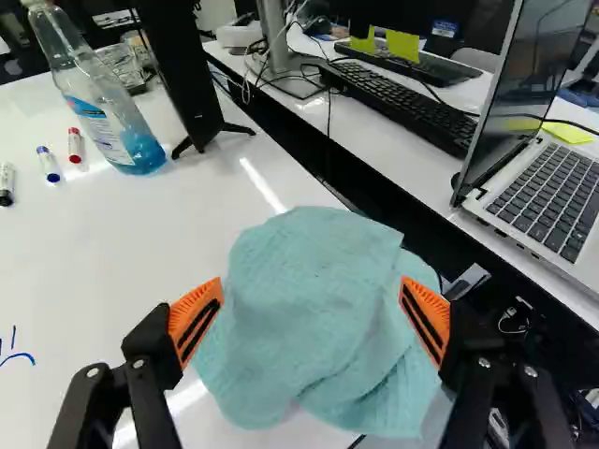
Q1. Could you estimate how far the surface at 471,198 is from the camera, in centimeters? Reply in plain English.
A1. Looking through the camera, the surface at 471,198 is about 29.2 centimeters away.

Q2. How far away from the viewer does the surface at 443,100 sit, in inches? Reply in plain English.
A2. The surface at 443,100 lies at roughly 20.0 inches from the camera.

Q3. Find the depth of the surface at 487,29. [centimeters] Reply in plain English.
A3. The surface at 487,29 appears at a camera distance of 80.8 centimeters.

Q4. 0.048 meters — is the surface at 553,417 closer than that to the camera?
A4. No

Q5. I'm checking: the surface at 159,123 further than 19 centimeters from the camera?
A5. Yes

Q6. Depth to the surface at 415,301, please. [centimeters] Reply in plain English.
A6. Measured from the camera, the surface at 415,301 is 15.3 centimeters away.

